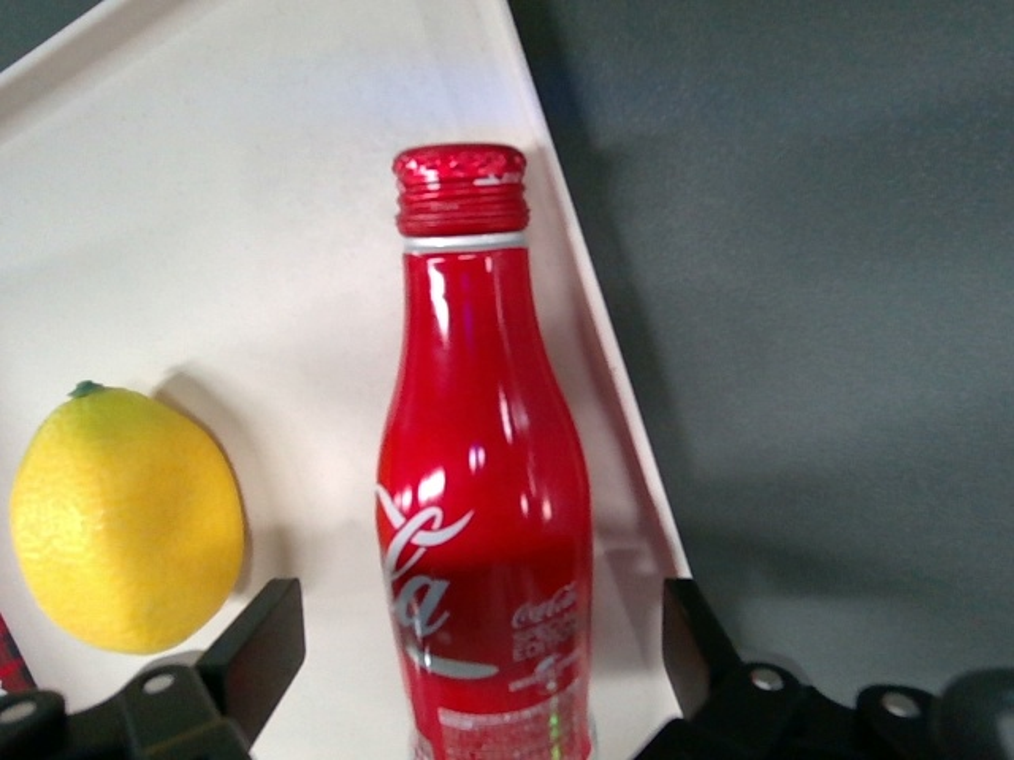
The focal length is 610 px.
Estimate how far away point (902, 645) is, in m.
0.16
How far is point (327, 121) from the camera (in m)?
0.17
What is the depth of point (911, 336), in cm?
14.4
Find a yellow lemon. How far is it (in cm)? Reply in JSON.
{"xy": [129, 521], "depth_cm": 16.5}
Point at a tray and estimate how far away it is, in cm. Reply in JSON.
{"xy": [238, 205], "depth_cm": 18.2}
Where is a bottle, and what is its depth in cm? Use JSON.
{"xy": [480, 477], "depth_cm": 12.7}
